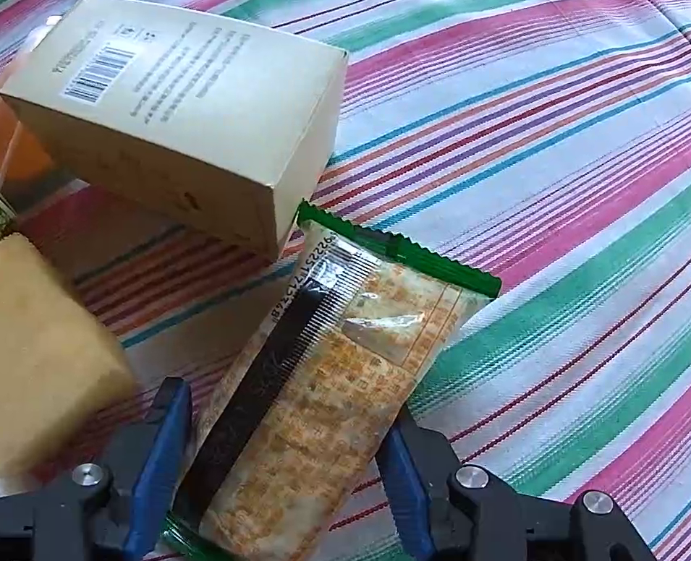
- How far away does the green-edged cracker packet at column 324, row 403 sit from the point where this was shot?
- 4.0 in
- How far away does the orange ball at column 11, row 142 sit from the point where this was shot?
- 5.0 in
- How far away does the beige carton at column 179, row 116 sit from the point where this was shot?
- 3.8 in
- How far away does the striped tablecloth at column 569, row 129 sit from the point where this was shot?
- 6.4 in
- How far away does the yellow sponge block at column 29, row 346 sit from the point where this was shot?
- 3.9 in
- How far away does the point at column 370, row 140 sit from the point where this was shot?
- 6.3 in
